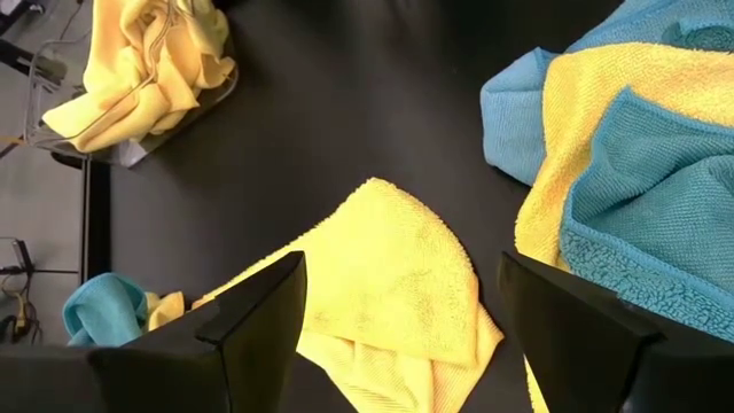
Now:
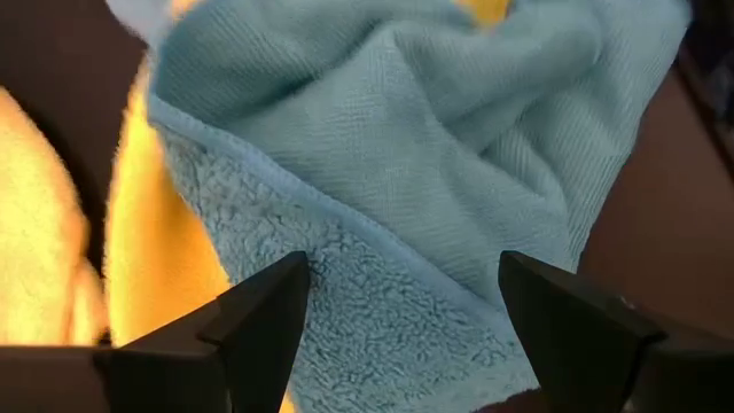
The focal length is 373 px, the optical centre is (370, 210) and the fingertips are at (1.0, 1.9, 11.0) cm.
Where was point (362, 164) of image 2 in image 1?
[696, 248]
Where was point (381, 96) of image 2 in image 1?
[705, 206]
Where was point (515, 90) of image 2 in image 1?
out of view
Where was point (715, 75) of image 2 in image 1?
out of view
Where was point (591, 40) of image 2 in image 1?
out of view
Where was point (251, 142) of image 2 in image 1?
[623, 239]
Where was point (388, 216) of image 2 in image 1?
[721, 281]
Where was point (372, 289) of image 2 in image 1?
[714, 326]
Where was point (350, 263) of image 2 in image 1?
[693, 308]
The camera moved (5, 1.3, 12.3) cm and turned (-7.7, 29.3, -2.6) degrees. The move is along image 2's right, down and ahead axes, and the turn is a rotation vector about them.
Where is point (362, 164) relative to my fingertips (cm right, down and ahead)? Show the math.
In image 1: (696, 248)
Lens distortion: small
With the camera's turn undone = (696, 248) rotated by (7.7, -29.3, 2.6) degrees = (447, 201)
Parallax in x = 447 − 362 = 85 px
Pixels from centre = 447 − 370 = 77 px
Depth = (focal length × move right − pixels from centre × move ahead) / parallax = (373 × 5 − 77 × 12.3) / 85 = (1865 − 947.1) / 85 = 917.9 / 85 = 10.8 cm
Right of the camera = (x − centre x) × depth / focal length = (362 − 370) × 10.8 / 373 = -0.2 cm
Down from the camera = (y − centre y) × depth / focal length = (164 − 210) × 10.8 / 373 = -1.3 cm
Offset = (right, down, depth) − fingertips = (-0.2, -1.3, 10.8) − (1.0, 1.9, 11.0) = (-1.2, -3.2, -0.2) cm
If I closed now, would that point be between the fingertips? no
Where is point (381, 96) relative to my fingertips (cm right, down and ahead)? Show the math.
In image 1: (705, 206)
Lens distortion: small
With the camera's turn undone = (705, 206) rotated by (7.7, -29.3, 2.6) degrees = (455, 170)
Parallax in x = 455 − 381 = 74 px
Pixels from centre = 455 − 370 = 85 px
Depth = (focal length × move right − pixels from centre × move ahead) / parallax = (373 × 5 − 85 × 12.3) / 74 = (1865 − 1045.5) / 74 = 819.5 / 74 = 11.1 cm
Right of the camera = (x − centre x) × depth / focal length = (381 − 370) × 11.1 / 373 = 0.3 cm
Down from the camera = (y − centre y) × depth / focal length = (96 − 210) × 11.1 / 373 = -3.4 cm
Offset = (right, down, depth) − fingertips = (0.3, -3.4, 11.1) − (1.0, 1.9, 11.0) = (-0.7, -5.3, 0.1) cm
If I closed now, would that point be between the fingertips? no
